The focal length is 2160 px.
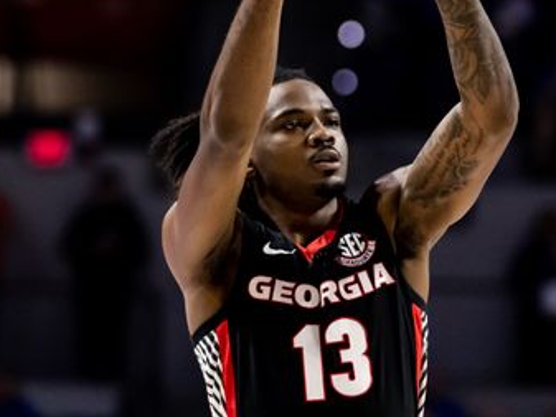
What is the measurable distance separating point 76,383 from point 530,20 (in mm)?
4459

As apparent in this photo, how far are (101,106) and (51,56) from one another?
2.94ft

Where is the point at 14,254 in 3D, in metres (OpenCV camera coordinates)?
(-2.05, 0.36, 16.91)

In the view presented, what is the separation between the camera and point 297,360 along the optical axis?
589 cm

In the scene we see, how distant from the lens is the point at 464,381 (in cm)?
1629

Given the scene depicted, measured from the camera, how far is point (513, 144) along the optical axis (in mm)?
16983

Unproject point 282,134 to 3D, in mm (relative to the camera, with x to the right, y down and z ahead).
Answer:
(14, -209, 6078)

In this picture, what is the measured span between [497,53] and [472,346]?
34.6ft

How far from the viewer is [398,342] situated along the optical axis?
19.6ft

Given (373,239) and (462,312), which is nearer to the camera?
(373,239)

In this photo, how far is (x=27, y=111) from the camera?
17.4m

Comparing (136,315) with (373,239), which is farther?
(136,315)

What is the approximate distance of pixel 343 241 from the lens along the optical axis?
6.06m

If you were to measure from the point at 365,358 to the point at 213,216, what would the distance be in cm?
58

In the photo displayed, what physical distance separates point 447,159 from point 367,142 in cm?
1024

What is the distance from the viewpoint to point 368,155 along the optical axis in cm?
1601

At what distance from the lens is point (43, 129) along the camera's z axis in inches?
674

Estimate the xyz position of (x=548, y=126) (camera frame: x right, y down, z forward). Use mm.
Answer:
(2065, -628, 16405)

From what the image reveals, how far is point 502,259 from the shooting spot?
1660 centimetres

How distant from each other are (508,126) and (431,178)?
278 millimetres
